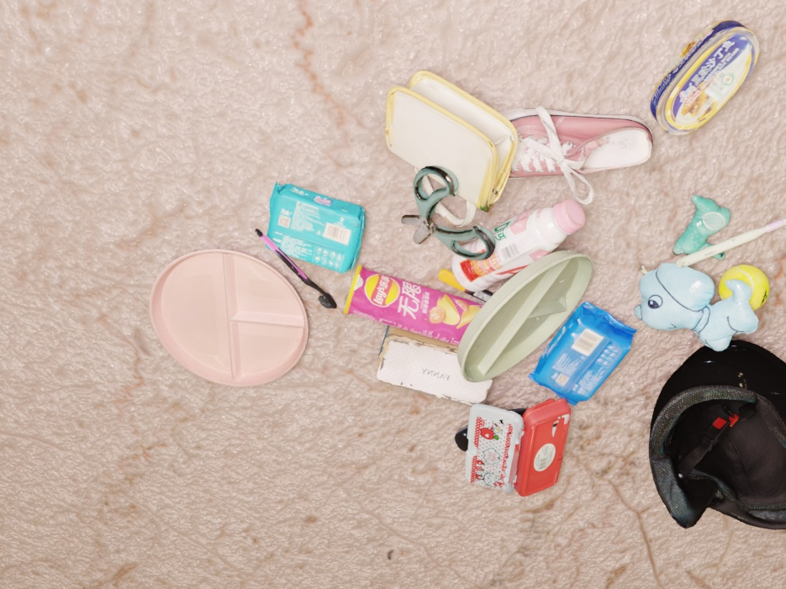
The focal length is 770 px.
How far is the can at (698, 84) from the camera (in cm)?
92.9
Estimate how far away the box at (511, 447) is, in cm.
117.1
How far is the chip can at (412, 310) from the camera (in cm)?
108.1
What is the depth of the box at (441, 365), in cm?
112.6
